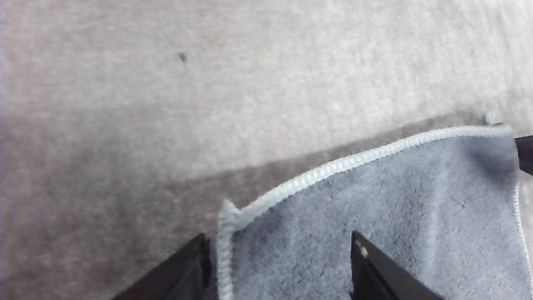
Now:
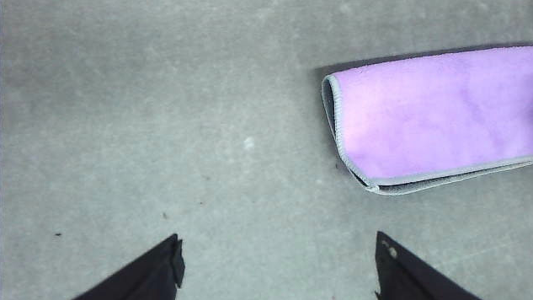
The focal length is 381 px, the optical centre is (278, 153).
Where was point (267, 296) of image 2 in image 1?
out of view
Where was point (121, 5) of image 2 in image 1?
out of view
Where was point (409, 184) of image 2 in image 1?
out of view
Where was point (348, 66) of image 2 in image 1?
out of view
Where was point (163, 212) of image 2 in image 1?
out of view
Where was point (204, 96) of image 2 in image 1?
out of view
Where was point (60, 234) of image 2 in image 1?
out of view
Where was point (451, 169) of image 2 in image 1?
out of view
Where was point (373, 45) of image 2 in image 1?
out of view
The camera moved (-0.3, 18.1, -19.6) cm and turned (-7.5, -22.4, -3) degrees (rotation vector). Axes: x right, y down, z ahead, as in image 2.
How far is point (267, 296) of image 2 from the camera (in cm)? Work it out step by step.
Same point in image 1: out of view, so can't triangulate
Depth by eye: about 31.8 cm
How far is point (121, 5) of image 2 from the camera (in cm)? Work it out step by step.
Same point in image 1: out of view, so can't triangulate
Depth by eye: about 29.0 cm
